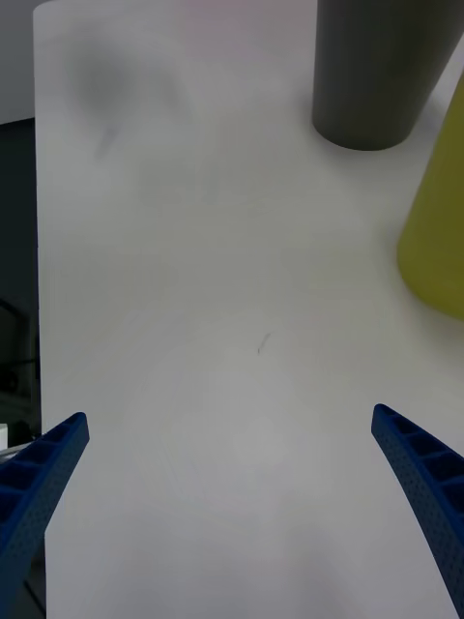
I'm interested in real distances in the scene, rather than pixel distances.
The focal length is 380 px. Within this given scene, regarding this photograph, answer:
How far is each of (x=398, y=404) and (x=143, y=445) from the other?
9.95 inches

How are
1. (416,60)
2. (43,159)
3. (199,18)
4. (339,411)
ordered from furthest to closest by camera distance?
1. (199,18)
2. (43,159)
3. (416,60)
4. (339,411)

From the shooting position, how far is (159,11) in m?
0.774

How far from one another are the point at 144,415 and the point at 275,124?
0.477m

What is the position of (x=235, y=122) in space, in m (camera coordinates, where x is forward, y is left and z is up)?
(0.595, -0.012, 0.299)

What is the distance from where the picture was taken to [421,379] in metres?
0.389

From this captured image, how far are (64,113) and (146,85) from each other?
0.482ft

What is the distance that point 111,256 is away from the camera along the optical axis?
1.542 feet

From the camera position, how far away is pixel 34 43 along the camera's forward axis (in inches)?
28.67

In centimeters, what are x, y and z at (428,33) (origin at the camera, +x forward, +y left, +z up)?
(40.4, -21.6, 30.0)

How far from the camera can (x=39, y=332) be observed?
43.5 cm

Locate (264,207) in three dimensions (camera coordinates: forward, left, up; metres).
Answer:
(0.506, -0.048, 0.140)

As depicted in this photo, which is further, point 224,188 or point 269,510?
point 224,188

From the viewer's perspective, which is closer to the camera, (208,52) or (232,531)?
(232,531)

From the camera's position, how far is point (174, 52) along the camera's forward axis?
2.282 ft

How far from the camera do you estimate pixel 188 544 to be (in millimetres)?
317

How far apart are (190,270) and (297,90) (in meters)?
0.398

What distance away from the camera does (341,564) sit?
310 millimetres

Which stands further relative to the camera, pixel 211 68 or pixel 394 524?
pixel 211 68

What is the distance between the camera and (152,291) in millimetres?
443

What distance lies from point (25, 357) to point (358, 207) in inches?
21.24

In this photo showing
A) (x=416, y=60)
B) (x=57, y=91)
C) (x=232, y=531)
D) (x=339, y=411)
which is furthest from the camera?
(x=57, y=91)

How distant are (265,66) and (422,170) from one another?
1.130 ft
